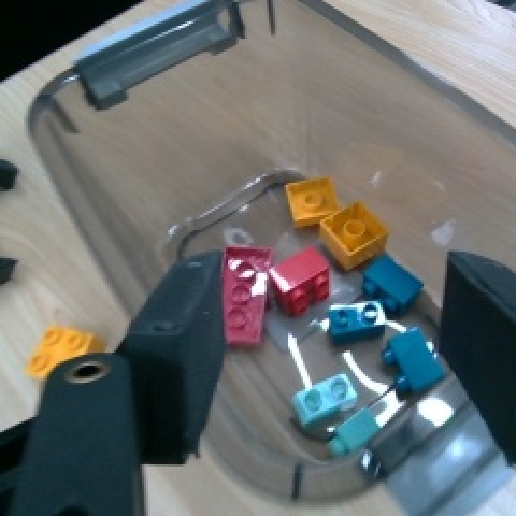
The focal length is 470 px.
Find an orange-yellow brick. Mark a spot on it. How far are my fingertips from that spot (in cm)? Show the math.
Where the fingertips would meet: pixel (332, 293), depth ≈ 11.2 cm
Orange-yellow brick: pixel (67, 342), depth ≈ 27.5 cm
Forward = object depth − fingertip depth = 27.5 − 11.2 = 16.3 cm
Right of the fingertips ≈ -14.3 cm
Down from the fingertips ≈ 4.1 cm
Straight-line distance = √(forward² + right² + down²) = √(16.3² + (-14.3)² + 4.1²) = 22.1 cm
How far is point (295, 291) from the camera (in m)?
0.268
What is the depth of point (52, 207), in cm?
36.0
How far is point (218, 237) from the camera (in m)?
0.331
